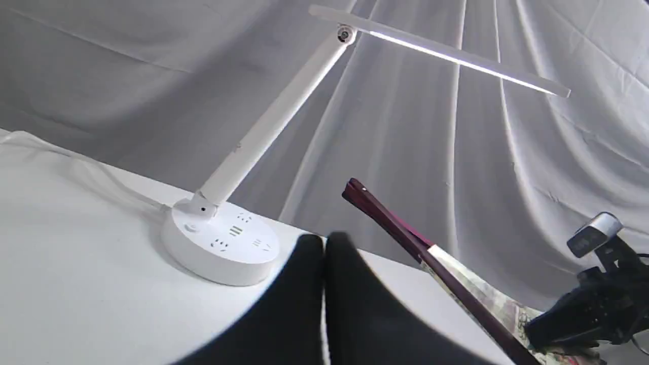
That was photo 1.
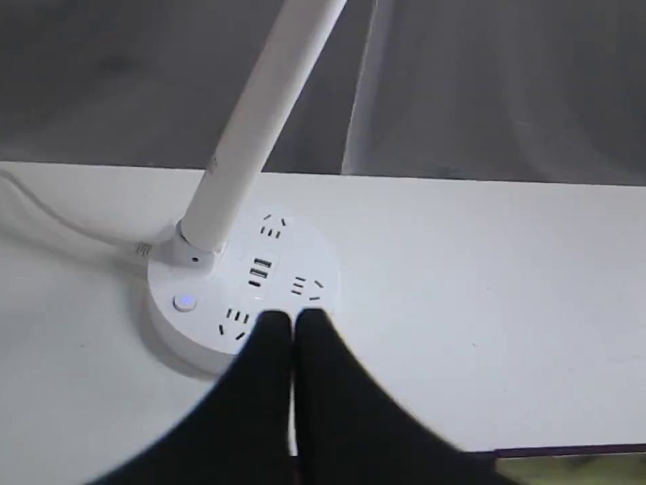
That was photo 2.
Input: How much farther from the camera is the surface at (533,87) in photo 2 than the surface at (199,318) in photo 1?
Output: 9.4 in
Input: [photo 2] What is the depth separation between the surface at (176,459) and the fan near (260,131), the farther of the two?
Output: 9.5 in
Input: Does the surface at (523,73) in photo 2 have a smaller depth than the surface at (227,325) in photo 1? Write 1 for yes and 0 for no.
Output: 0
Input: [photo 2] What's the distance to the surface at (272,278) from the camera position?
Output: 18.0 in
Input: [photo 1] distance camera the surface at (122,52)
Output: 37.9 in
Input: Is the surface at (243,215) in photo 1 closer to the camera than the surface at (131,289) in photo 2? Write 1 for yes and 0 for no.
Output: 0
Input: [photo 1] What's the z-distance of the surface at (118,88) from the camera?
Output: 38.5 in
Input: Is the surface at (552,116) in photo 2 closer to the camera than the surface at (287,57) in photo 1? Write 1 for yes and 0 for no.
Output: 1
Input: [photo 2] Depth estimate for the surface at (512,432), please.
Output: 17.6 in
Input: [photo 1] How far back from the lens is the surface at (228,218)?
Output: 23.8 in
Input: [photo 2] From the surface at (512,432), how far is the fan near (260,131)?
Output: 11.3 in
